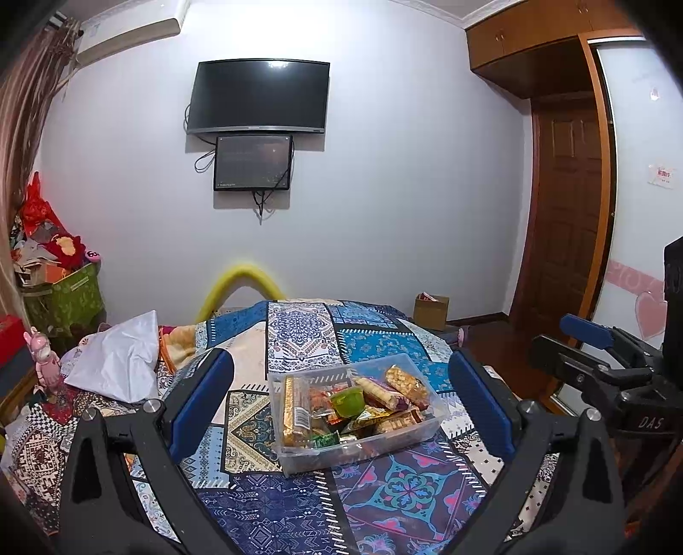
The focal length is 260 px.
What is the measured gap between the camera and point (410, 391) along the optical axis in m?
0.368

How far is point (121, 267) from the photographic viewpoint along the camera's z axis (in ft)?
3.810

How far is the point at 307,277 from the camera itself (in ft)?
4.958

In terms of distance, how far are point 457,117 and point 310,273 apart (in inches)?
56.89

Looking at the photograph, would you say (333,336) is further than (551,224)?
No

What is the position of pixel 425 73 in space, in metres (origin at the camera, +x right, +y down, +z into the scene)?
(0.548, -1.333, 1.285)

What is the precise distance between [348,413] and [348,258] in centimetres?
123.3

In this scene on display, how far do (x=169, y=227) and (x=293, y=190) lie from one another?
0.733 metres

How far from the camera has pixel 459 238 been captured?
1.711m

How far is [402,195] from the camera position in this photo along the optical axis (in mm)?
1507

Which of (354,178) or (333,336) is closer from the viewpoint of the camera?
(333,336)

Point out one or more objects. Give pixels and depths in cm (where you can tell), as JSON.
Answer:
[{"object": "white plastic bag", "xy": [115, 363]}, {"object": "cardboard box", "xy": [431, 310], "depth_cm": 144.9}, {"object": "clear plastic bin", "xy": [436, 421]}, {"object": "gold-wrapped biscuit roll", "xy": [295, 410], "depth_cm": 30.6}, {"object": "blue patchwork cloth", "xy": [299, 504]}, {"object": "green jelly cup", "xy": [348, 401], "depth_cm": 35.6}]

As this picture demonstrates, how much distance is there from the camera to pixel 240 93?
1025mm

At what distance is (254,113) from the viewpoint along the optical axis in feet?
3.557

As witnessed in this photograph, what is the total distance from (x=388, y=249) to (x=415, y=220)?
254 mm

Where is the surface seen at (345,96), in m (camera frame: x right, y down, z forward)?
(0.017, -1.015, 1.237)

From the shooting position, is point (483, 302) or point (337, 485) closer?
point (337, 485)

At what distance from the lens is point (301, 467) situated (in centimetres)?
29.1
